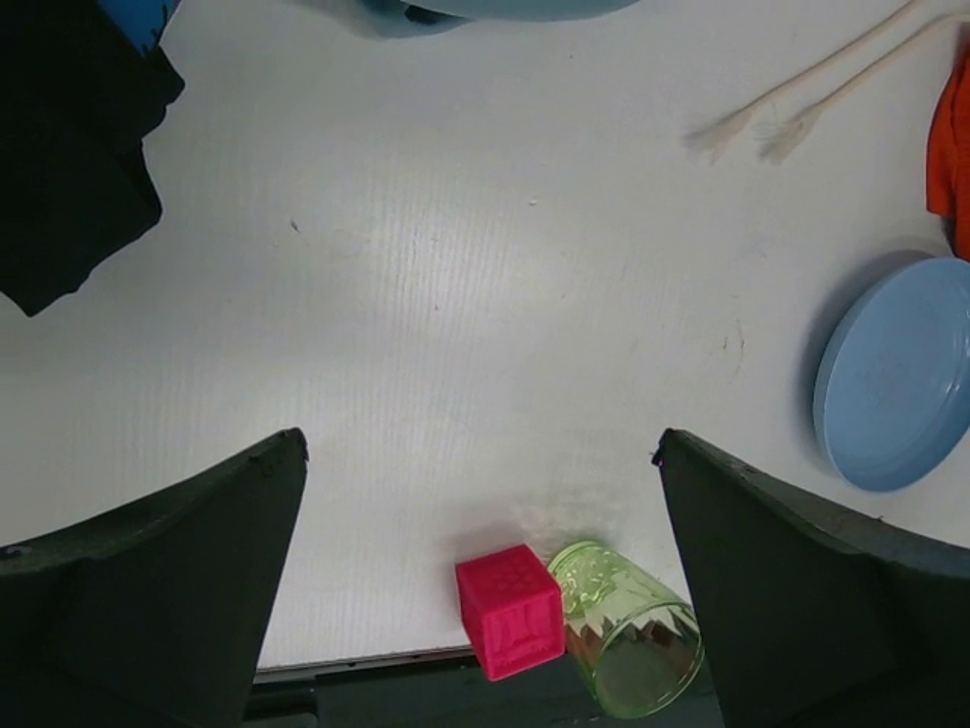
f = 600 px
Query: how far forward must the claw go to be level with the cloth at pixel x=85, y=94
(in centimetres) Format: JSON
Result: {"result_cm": 10.5}
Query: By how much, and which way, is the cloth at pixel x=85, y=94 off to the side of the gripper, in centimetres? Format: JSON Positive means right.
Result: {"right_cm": -12.6}
